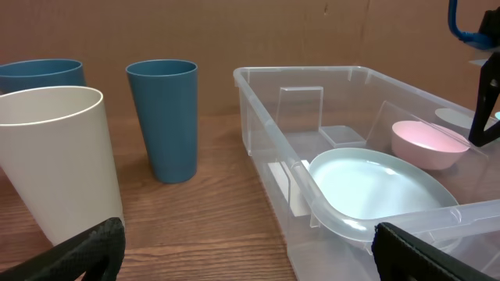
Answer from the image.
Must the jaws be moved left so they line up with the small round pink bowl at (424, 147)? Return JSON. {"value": false}
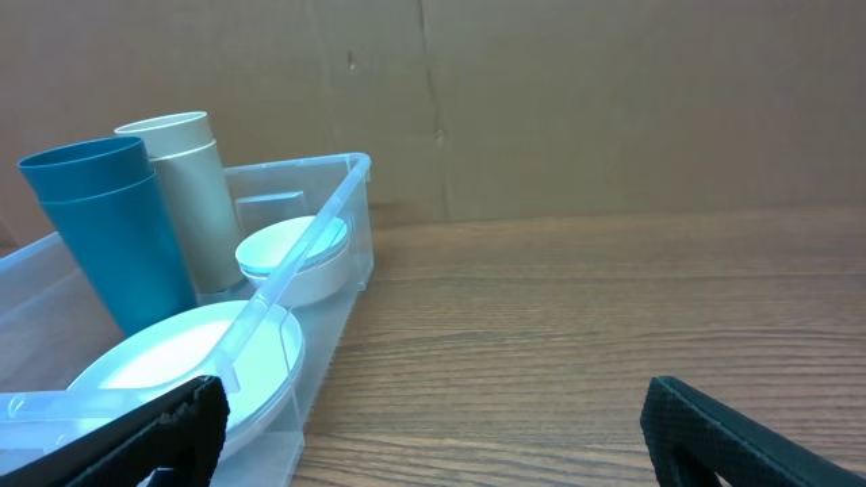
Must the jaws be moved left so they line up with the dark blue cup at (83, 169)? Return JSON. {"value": true}
